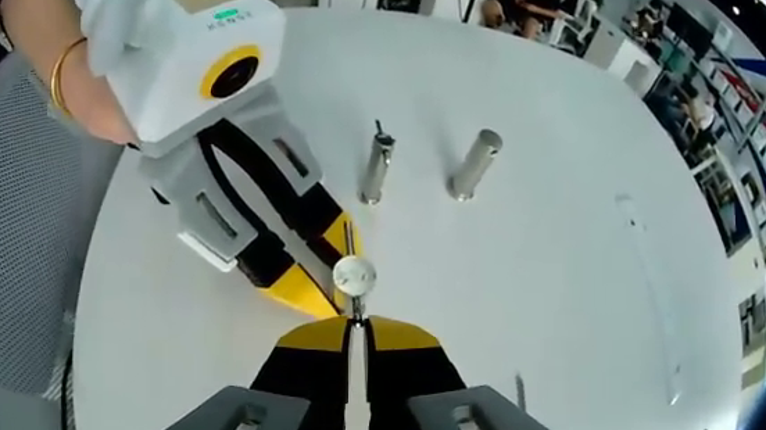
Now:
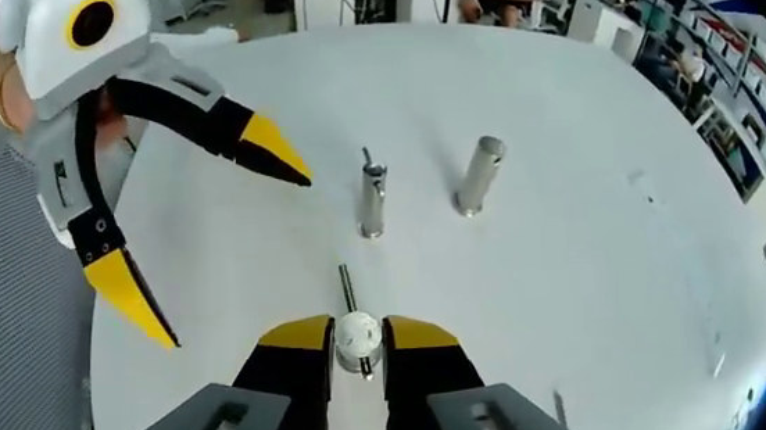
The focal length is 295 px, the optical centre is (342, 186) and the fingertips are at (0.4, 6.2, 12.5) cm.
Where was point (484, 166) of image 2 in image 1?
[481, 156]
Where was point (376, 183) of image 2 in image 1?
[385, 152]
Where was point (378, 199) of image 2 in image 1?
[382, 166]
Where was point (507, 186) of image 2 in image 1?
[498, 180]
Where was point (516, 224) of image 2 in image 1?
[502, 215]
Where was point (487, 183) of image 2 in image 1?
[481, 173]
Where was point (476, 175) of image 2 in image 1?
[472, 163]
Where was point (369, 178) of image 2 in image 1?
[379, 145]
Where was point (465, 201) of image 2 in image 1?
[458, 186]
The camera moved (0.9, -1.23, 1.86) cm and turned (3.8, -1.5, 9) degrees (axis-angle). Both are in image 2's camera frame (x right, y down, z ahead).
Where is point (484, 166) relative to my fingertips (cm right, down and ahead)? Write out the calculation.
In image 1: (481, 156)
Lens distortion: too large to triangulate
Depth by eye ≈ 17.5 cm
Right of the camera ≈ 9.2 cm
Down from the camera ≈ -1.3 cm
From the fingertips = (right, down, depth) - fingertips = (9.2, -1.3, 17.5) - (0.4, 6.2, 12.5) = (8.8, -7.5, 5.0) cm
Between the fingers? no
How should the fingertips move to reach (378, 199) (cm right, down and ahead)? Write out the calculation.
In image 1: (382, 166)
Lens distortion: small
With the camera's turn undone = (382, 166) rotated by (-3.8, 1.5, -9) degrees = (388, 179)
Parallax in y = 179 - 199 = -20 px
Pixels from centre = 179 - 186 = -7 px
Depth = (focal length × move down - pixels from centre × move ahead) / parallax = (295 × (-1.23) - (-7) × 1.86) / (-20) = (-362.85 - (-13.02)) / (-20) = -349.83 / (-20) = 17.5 cm
Right of the camera = (x - centre x) × depth / focal length = (378 - 342) × 17.5 / 295 = 2.1 cm
Down from the camera = (y - centre y) × depth / focal length = (199 - 186) × 17.5 / 295 = 0.8 cm
From the fingertips = (right, down, depth) - fingertips = (2.1, 0.8, 17.5) - (0.4, 6.2, 12.5) = (1.7, -5.4, 5.0) cm
Between the fingers? no
